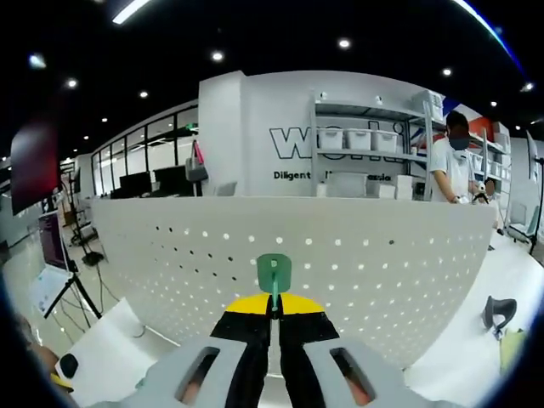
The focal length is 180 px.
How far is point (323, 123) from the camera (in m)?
2.209
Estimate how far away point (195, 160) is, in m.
2.347
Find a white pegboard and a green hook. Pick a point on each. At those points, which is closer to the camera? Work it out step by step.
White pegboard: at (357, 272), depth ≈ 15.1 cm
Green hook: at (274, 274), depth ≈ 12.2 cm
Depths: 12.2 < 15.1
Closer: green hook
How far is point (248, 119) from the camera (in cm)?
240.6
